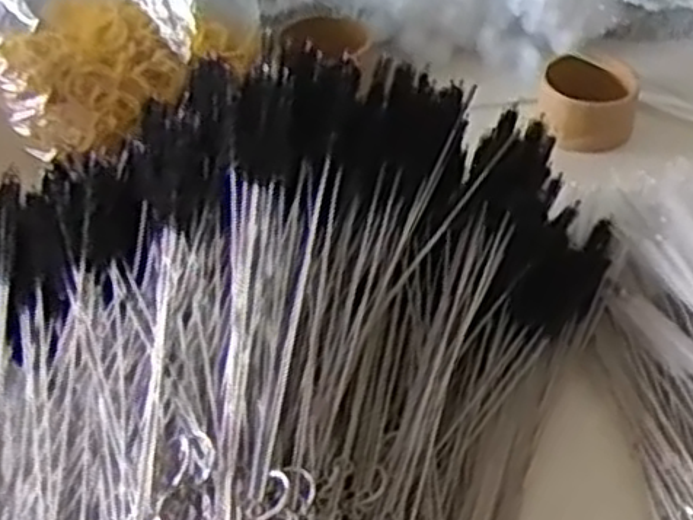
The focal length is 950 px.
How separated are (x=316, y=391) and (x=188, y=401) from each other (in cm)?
6.4

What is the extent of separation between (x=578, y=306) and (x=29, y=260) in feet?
1.09

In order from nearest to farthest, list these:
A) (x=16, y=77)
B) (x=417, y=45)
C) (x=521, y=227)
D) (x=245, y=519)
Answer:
1. (x=245, y=519)
2. (x=521, y=227)
3. (x=16, y=77)
4. (x=417, y=45)

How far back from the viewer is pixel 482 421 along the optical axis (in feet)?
1.73

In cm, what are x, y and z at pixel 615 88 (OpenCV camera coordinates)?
(21.3, -13.7, 73.6)

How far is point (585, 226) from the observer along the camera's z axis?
642 mm

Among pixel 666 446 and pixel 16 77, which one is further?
pixel 16 77

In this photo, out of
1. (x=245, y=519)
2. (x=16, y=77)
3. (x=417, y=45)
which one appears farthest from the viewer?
(x=417, y=45)

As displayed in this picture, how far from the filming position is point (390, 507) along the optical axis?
475 millimetres

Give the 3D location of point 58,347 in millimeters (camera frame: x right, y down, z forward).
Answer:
(-155, 49, 560)

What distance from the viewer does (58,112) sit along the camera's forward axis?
73.6 centimetres

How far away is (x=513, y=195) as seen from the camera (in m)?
0.58

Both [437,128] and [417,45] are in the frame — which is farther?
[417,45]

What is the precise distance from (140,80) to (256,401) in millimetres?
337

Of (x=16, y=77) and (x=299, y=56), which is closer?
(x=299, y=56)

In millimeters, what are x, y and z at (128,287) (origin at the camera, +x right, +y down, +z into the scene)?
(-118, 16, 558)

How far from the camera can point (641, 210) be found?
0.61 meters

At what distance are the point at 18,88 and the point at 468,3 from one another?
35.7 centimetres

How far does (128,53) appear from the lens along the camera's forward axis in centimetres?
74.7

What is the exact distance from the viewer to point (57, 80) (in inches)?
28.81

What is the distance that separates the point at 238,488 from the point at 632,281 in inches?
11.29

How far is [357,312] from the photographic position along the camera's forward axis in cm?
53.2

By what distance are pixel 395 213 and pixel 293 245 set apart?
63mm
